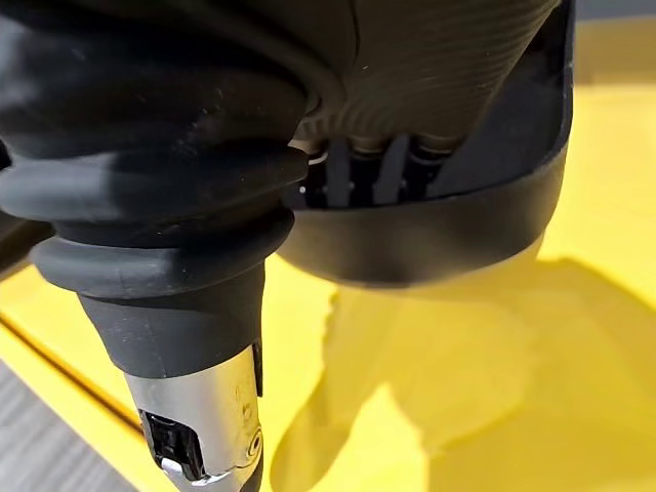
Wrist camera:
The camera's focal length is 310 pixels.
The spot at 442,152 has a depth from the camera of 115mm.
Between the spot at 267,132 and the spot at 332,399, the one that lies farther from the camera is the spot at 332,399.
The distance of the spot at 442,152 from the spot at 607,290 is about 94mm.
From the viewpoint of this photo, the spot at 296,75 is 60mm away.
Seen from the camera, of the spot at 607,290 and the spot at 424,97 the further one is the spot at 607,290.
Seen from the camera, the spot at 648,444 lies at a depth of 101mm.
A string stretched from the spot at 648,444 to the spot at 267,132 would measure 155mm.
